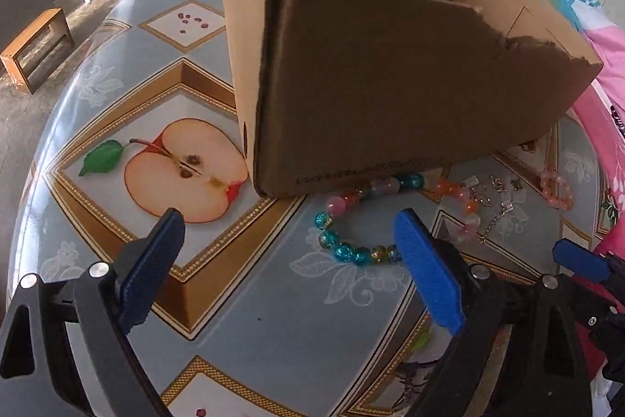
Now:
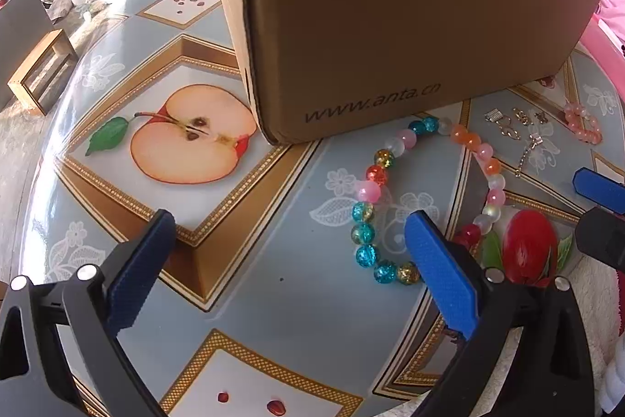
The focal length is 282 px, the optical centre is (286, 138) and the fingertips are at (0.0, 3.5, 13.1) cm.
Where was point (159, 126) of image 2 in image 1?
[153, 157]
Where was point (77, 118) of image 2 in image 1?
[72, 133]
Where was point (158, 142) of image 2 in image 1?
[151, 173]
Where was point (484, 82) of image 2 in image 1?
[467, 152]
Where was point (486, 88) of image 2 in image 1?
[469, 154]
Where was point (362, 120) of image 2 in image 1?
[346, 182]
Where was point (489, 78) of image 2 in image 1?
[473, 149]
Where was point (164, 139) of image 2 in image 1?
[158, 171]
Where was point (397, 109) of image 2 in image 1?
[381, 174]
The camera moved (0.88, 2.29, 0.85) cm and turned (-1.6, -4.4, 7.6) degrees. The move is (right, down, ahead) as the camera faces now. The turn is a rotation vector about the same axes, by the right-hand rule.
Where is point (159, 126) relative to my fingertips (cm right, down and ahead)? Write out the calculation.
In image 1: (153, 157)
Lens distortion: too large to triangulate
Estimated depth ≈ 14.5 cm
Right of the camera ≈ -7.0 cm
Down from the camera ≈ -0.7 cm
Offset = (right, down, depth) - fingertips = (-7.0, -0.7, 14.5) - (0.0, 3.5, 13.1) = (-7.0, -4.2, 1.4) cm
If I closed now, would that point be between the fingertips? no
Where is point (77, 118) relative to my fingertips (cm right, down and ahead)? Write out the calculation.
In image 1: (72, 133)
Lens distortion: too large to triangulate
Estimated depth ≈ 14.8 cm
Right of the camera ≈ -13.7 cm
Down from the camera ≈ -1.3 cm
Offset = (right, down, depth) - fingertips = (-13.7, -1.3, 14.8) - (0.0, 3.5, 13.1) = (-13.7, -4.8, 1.7) cm
If I closed now, would that point be between the fingertips? no
